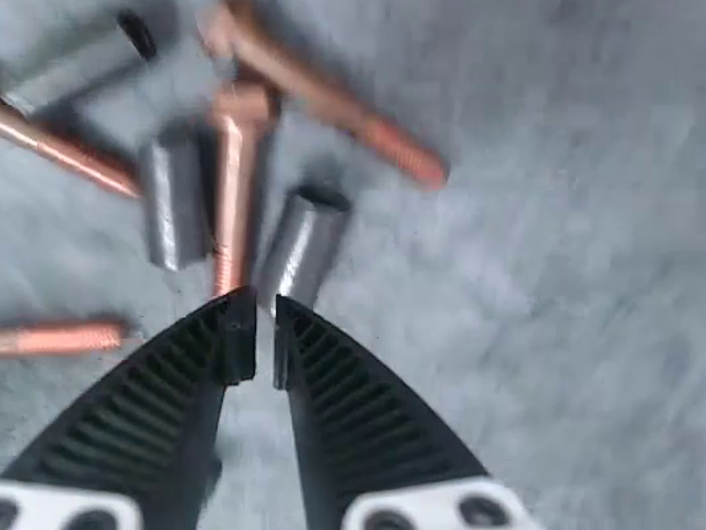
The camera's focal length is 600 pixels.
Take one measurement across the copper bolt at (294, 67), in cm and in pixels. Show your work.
Physical span ≈ 6.9 cm
Edge pixels: (211, 16), (438, 155)
Span in the image = √((438 − 211)² + (155 − 16)²) = 266 px
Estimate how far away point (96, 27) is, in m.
0.141
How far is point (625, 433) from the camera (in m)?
0.192
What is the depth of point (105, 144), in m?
0.163
